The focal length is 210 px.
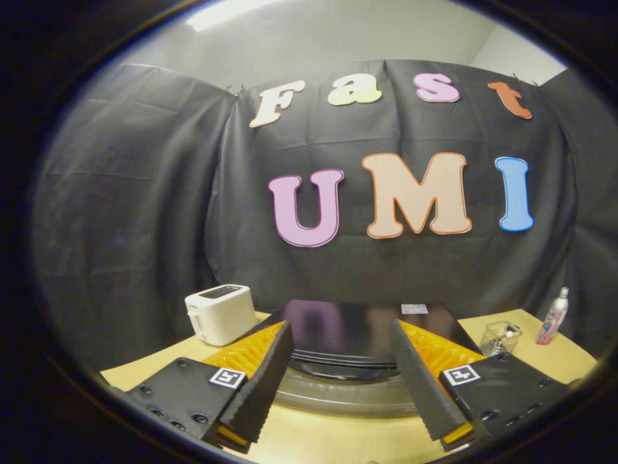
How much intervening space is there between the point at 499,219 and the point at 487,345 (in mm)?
458

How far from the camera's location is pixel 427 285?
1.872 feet

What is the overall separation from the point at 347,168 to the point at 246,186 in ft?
1.42

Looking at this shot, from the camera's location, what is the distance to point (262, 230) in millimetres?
803

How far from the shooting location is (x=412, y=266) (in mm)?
588

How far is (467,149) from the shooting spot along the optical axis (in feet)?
1.67

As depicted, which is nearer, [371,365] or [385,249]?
[371,365]

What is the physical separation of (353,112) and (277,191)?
1.516 feet

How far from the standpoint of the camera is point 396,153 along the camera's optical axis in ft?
1.98

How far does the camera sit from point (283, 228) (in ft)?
2.51

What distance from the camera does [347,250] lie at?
66.7 cm

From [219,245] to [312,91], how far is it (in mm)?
897

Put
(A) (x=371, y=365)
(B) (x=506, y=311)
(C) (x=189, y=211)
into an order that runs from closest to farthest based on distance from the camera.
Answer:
1. (A) (x=371, y=365)
2. (B) (x=506, y=311)
3. (C) (x=189, y=211)

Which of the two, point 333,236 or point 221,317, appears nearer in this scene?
point 221,317

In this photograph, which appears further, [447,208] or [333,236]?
[333,236]

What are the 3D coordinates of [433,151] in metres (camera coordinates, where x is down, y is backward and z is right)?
(-0.312, -0.557, 0.393)

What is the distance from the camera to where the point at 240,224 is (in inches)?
33.17

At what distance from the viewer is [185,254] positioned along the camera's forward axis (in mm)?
795

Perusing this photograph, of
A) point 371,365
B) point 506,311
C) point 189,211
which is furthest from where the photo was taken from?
point 189,211

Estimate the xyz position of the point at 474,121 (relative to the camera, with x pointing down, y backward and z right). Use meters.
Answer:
(-0.492, -0.490, 0.576)

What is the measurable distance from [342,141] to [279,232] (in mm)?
441

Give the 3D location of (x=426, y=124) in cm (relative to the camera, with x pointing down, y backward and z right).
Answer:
(-44.7, -56.7, 39.0)

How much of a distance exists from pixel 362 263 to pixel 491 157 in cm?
63.1
